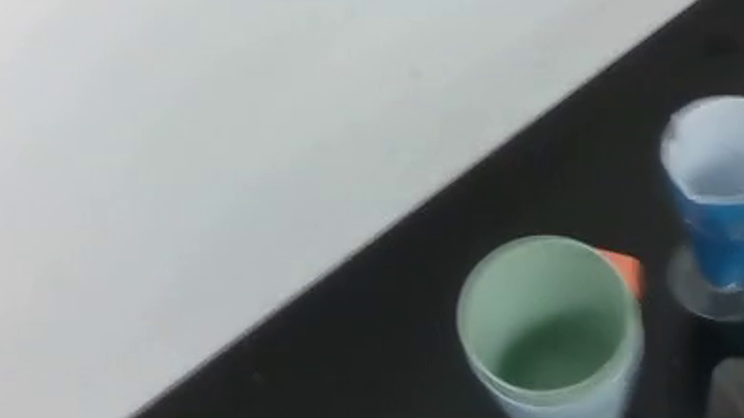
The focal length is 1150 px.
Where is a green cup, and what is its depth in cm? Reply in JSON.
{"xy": [547, 310], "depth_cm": 59.0}
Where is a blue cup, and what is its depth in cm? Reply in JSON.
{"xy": [727, 149], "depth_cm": 55.9}
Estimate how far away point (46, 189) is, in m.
0.524
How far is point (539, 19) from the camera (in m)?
0.674
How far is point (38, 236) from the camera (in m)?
0.541
